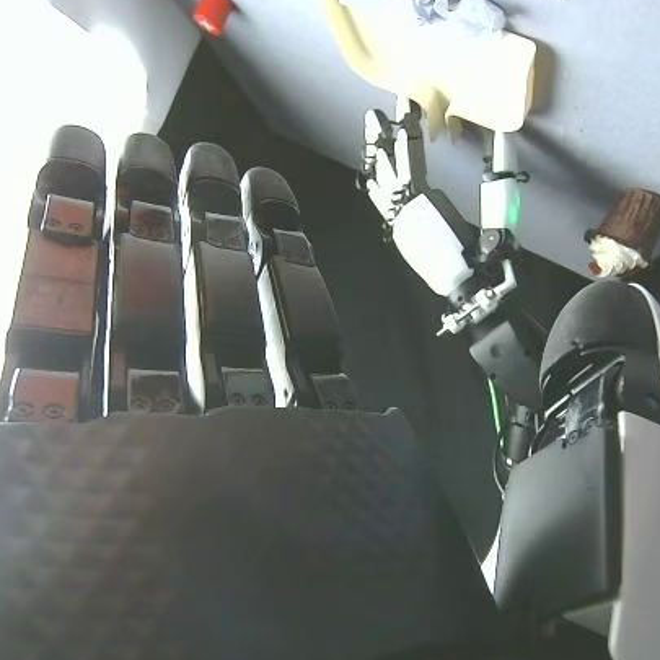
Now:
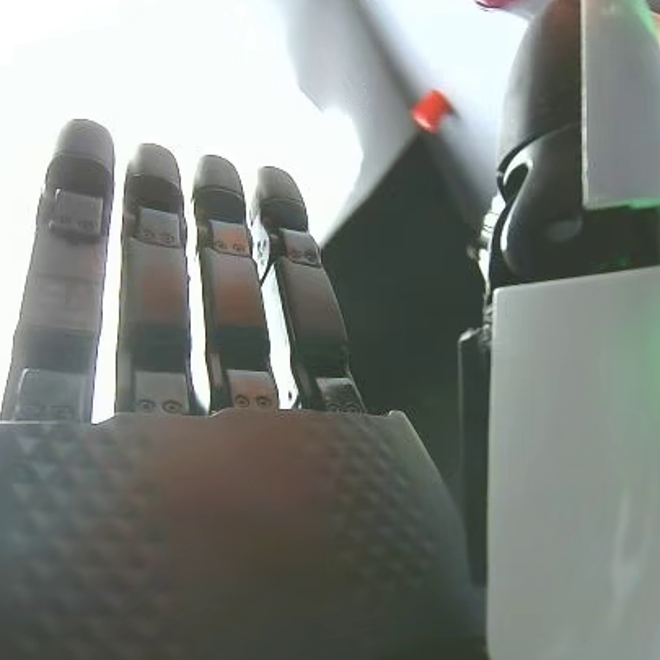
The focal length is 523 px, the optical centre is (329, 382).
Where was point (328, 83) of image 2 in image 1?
[91, 1]
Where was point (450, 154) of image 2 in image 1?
[242, 57]
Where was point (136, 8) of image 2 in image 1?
out of view
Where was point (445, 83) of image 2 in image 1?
out of view
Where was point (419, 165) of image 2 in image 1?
[209, 71]
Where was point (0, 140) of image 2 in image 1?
out of view
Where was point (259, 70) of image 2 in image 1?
out of view
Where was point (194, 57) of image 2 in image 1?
out of view
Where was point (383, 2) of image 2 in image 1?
out of view
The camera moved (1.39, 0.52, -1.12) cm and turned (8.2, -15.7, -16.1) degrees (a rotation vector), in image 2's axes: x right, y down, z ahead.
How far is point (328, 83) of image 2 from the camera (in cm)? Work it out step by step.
In image 1: (91, 1)
Lens distortion: too large to triangulate
Depth ≈ 57.4 cm
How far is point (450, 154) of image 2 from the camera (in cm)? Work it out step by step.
In image 1: (242, 57)
Lens distortion: too large to triangulate
Depth ≈ 69.8 cm
